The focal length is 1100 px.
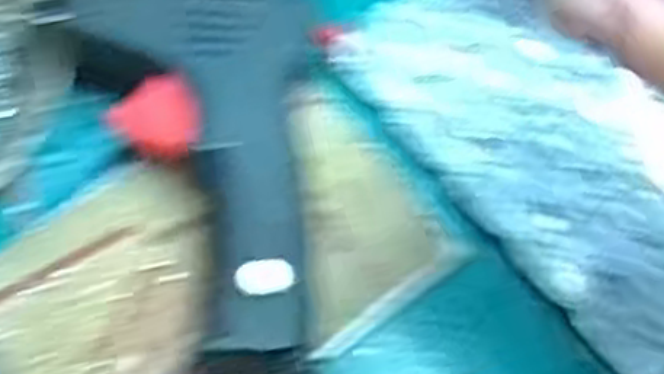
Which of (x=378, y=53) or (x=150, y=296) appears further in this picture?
(x=378, y=53)

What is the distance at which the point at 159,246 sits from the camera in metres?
0.348

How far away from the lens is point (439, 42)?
1.296 ft

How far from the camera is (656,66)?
249 millimetres

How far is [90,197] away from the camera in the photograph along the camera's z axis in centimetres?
35.1

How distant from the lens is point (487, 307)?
1.177 feet

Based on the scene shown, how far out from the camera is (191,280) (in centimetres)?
34.5

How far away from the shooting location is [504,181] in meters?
0.373

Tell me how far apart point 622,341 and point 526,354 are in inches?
1.16

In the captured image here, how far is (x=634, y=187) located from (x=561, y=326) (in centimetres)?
5.2

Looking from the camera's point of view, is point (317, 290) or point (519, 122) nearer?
point (317, 290)

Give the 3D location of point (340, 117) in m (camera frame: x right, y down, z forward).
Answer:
(0.003, -0.024, 0.375)

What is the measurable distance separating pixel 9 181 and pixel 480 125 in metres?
0.160

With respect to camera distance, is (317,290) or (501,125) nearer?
(317,290)

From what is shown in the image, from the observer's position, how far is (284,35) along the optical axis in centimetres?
36.2

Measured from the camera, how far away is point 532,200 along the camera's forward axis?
371mm

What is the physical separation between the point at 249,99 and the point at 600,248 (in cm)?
12.2

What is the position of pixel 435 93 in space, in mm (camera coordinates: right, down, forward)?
(35, -32, 384)

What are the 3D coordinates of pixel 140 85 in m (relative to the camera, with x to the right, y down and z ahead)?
(-0.062, -0.033, 0.350)

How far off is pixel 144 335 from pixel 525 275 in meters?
0.123
